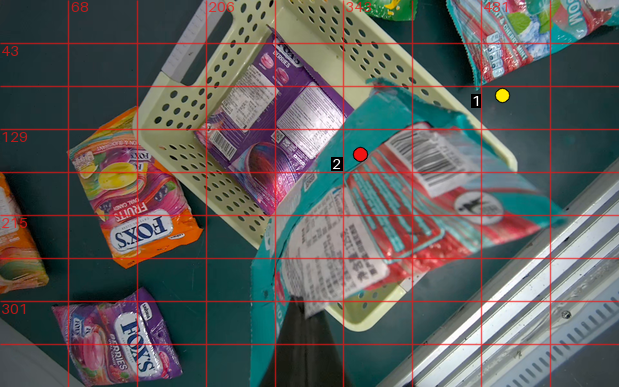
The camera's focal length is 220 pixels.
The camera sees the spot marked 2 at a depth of 8.8 cm.
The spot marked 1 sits 25.0 cm from the camera.
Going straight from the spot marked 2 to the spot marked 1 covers 27.5 cm.
